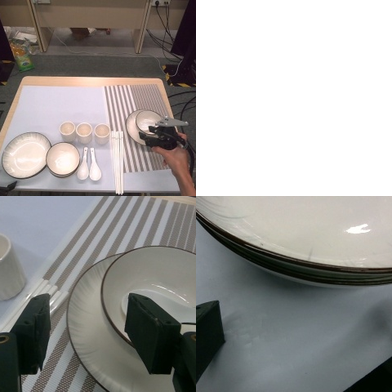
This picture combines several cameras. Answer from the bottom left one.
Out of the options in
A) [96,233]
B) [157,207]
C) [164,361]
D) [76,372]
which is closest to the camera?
[164,361]

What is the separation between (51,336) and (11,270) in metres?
0.09

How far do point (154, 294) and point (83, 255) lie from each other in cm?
13.0

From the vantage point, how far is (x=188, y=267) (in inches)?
7.52

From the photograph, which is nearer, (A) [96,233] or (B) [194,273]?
(B) [194,273]

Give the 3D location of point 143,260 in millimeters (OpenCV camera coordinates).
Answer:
(46, -35, 192)

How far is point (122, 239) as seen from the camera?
0.997 feet

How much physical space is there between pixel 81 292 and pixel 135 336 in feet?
0.43

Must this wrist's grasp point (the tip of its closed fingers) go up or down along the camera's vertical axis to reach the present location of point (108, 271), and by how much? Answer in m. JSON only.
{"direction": "up", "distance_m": 0.027}

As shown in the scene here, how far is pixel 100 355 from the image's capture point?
0.616 ft

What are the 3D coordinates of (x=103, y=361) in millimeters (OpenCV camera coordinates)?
(5, 69, 184)

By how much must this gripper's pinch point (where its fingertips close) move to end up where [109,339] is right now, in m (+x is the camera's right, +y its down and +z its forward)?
(0.019, 0.045, 0.092)

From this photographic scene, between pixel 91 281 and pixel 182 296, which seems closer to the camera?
pixel 182 296

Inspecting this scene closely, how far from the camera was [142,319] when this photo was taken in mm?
86

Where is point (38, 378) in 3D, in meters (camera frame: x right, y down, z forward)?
(-0.062, 0.089, 0.179)

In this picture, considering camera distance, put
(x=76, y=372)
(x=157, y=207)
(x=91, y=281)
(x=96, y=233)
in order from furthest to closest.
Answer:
(x=157, y=207)
(x=96, y=233)
(x=91, y=281)
(x=76, y=372)

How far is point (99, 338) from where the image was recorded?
7.97 inches

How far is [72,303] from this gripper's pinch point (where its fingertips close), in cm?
9.0

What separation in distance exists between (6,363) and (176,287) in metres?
0.19

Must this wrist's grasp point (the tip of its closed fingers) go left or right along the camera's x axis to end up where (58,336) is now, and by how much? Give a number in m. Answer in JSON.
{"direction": "left", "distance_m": 0.039}

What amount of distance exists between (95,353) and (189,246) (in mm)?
230

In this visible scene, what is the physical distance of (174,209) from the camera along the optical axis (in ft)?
1.17

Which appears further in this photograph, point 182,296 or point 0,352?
point 182,296

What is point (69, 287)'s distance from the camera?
0.25 m

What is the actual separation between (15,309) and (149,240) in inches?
9.22

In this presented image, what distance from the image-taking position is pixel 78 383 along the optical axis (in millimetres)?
180

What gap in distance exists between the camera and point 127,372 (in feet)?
0.59
